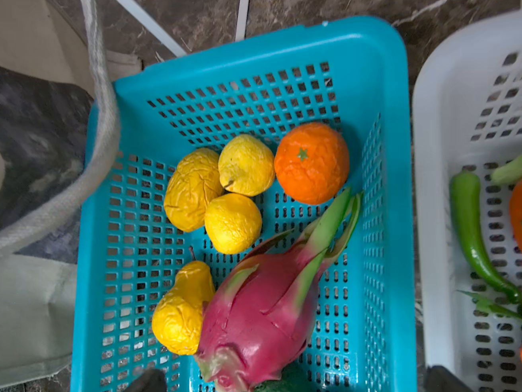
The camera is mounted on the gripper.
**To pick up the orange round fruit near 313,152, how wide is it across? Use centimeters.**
~6.4 cm

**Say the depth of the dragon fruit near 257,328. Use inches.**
~7.5 in

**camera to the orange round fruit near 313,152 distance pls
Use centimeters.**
~21.9 cm

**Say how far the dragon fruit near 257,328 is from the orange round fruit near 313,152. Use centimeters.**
~13.5 cm

